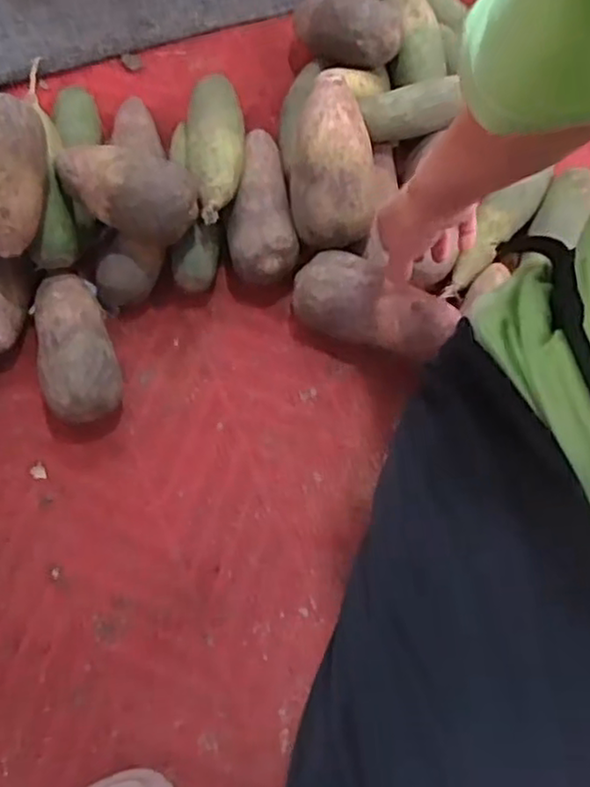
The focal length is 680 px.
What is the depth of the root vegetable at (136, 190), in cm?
62.5
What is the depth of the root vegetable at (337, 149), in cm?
66.3
